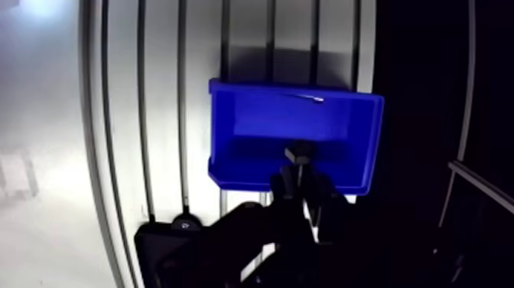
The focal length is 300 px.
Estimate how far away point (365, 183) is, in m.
0.285
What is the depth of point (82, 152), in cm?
34.6
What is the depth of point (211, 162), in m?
0.317
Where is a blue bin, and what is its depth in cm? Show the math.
Position in the image: (266, 116)
Edge pixels: (212, 134), (377, 147)
Size in the image = sqrt((377 - 212)**2 + (147 - 134)**2) = 166 px
True size ~ 17.0 cm
Distance = focal length * true size / size in the image = 300 * 17.0 / 166 = 30.7 cm
